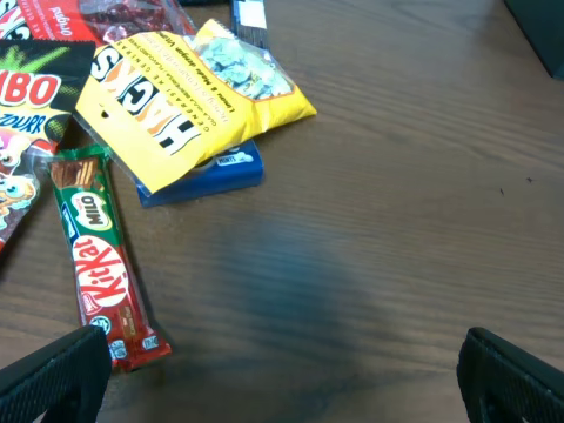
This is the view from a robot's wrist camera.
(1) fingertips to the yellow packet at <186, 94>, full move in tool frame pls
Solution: Left 2.1 in, up 1.4 in, forward 6.1 in
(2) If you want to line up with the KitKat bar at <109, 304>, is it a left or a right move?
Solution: Left
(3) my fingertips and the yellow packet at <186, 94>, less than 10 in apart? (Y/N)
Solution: Y
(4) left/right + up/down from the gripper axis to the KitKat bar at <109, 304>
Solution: Left 3.1 in, down 1.8 in
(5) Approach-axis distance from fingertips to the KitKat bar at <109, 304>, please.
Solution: Roughly 2.7 in
